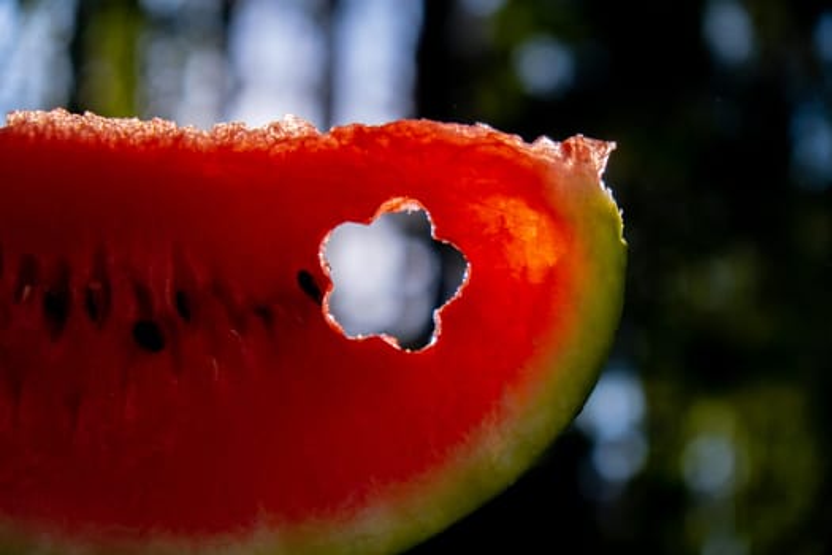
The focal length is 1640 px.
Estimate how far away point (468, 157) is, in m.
0.332
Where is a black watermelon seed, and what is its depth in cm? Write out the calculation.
Pixel: (56, 310)
Opposite edges: (54, 338), (57, 289)
Span in the image = √((57 − 54)² + (338 − 289)²) = 49 px
Actual span ≈ 1.0 cm
Depth = focal length × actual span ÷ span in the image = 1640 × 1.0 ÷ 49 = 33.5 cm
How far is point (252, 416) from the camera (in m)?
0.332
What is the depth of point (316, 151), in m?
0.336
